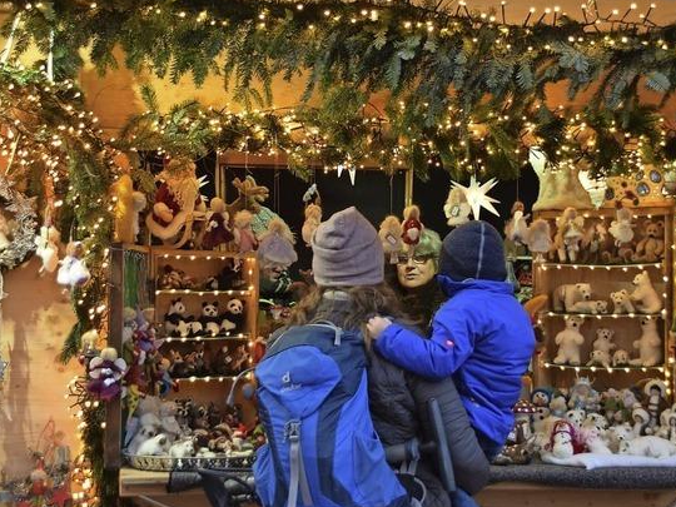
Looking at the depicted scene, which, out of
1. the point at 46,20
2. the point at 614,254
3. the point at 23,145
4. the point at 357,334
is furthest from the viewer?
the point at 614,254

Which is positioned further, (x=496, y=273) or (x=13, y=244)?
(x=13, y=244)

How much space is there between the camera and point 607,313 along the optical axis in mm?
5497

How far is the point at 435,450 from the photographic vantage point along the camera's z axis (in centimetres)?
264

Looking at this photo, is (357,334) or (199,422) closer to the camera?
(357,334)

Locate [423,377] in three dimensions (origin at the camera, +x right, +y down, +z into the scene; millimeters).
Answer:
(240, 347, 2664)

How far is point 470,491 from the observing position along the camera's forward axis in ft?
9.22

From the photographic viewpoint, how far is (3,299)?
4524mm

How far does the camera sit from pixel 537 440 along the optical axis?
4.62 m

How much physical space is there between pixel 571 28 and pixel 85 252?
2337mm

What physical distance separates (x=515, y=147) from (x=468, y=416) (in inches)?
90.3

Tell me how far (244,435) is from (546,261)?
2.11 metres

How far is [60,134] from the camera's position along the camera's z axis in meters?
4.11

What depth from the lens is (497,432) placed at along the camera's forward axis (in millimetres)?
2849

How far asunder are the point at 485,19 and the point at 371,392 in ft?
6.07

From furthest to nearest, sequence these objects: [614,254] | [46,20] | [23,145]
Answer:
[614,254] → [23,145] → [46,20]

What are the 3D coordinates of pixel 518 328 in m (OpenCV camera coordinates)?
(0.55, 0.23, 2.88)

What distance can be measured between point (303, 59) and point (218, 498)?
1.72 m

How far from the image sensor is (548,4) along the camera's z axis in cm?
424

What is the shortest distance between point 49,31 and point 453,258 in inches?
75.2

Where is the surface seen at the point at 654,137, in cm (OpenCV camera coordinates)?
(163, -60, 490)

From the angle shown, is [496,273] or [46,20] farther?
[46,20]

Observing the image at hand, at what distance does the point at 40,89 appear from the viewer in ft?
13.3
